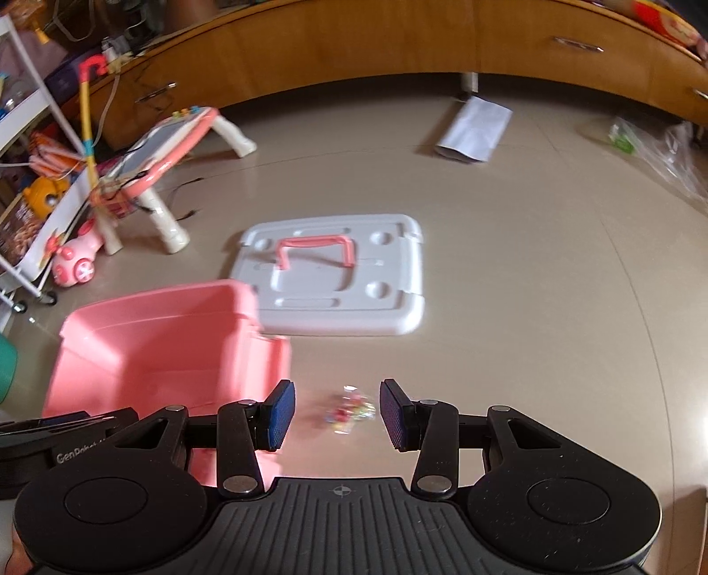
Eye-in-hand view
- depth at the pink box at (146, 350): 387 millimetres
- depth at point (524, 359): 345 millimetres
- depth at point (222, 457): 66 millimetres
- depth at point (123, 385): 396 millimetres
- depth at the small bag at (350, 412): 353 millimetres
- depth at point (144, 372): 427 millimetres
